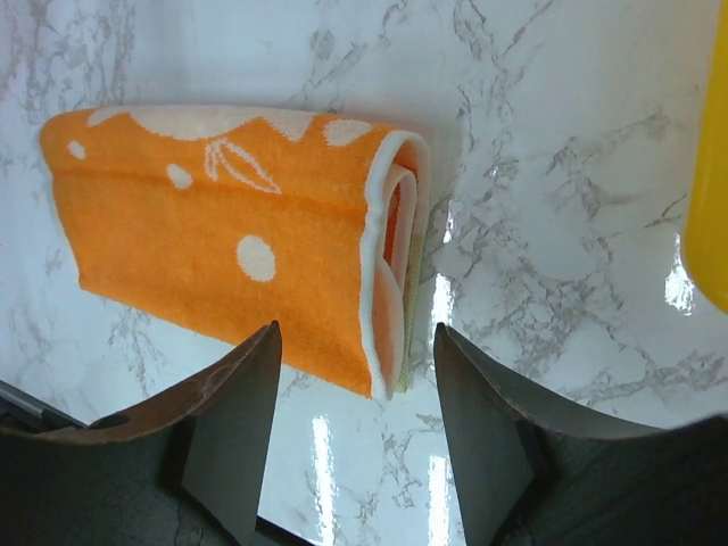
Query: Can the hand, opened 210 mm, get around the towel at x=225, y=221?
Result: yes
